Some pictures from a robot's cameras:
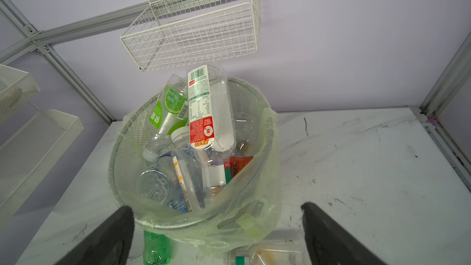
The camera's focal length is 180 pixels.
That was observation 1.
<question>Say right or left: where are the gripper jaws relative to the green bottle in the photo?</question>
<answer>right</answer>
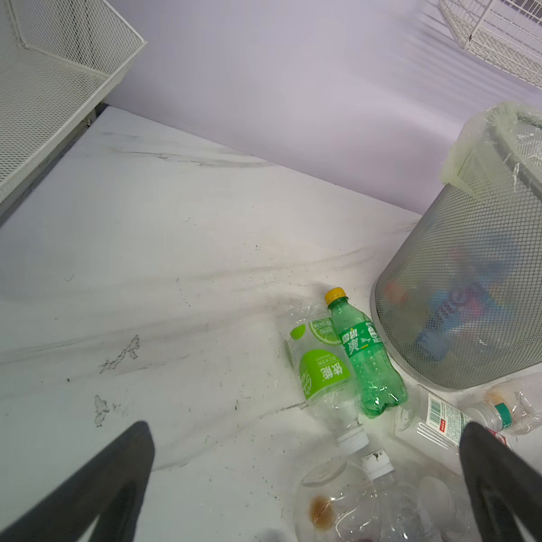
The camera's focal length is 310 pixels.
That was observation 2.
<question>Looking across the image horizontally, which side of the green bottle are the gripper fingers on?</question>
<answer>left</answer>
